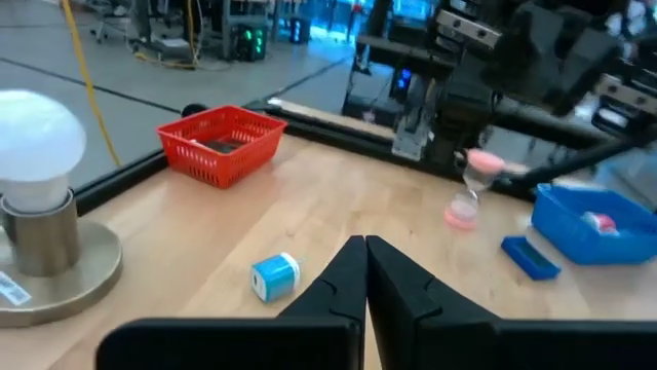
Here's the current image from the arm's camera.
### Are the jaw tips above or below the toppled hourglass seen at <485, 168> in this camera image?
Below

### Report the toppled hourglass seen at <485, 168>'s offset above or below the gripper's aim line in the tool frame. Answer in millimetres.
Down by 59 mm

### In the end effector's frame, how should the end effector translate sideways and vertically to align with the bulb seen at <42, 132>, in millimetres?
Left by 182 mm and up by 20 mm

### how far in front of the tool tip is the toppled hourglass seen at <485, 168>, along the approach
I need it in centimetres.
Roughly 29.1 cm

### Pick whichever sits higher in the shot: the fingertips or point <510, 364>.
The fingertips

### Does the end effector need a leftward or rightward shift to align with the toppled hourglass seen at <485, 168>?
Right

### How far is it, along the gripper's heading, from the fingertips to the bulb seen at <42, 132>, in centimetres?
Roughly 9.8 cm

